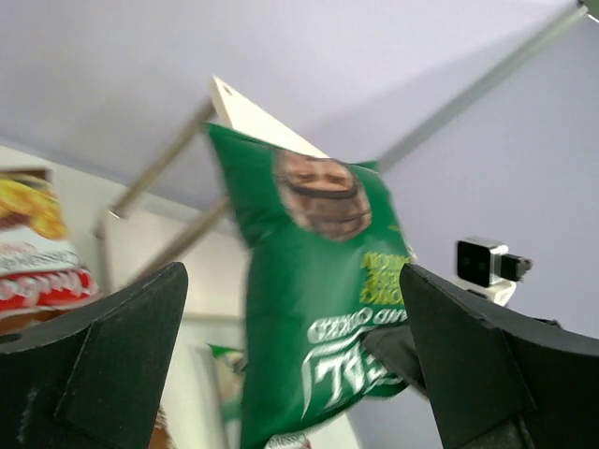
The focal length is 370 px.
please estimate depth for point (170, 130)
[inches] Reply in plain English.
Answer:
The distance between the lens and point (170, 130) is 27.6 inches.
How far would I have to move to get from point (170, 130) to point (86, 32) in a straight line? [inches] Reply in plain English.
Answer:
The real-world distance between point (170, 130) and point (86, 32) is approximately 8.4 inches.
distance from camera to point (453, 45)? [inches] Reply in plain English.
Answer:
In this image, the depth of point (453, 45) is roughly 30.9 inches.
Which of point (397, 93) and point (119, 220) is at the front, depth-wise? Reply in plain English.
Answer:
Of point (119, 220) and point (397, 93), the one nearer the lens is point (119, 220).
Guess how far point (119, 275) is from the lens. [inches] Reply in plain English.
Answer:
The camera is separated from point (119, 275) by 21.1 inches.
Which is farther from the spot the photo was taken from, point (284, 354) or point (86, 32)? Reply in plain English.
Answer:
Of point (284, 354) and point (86, 32), the camera is farther from point (86, 32).
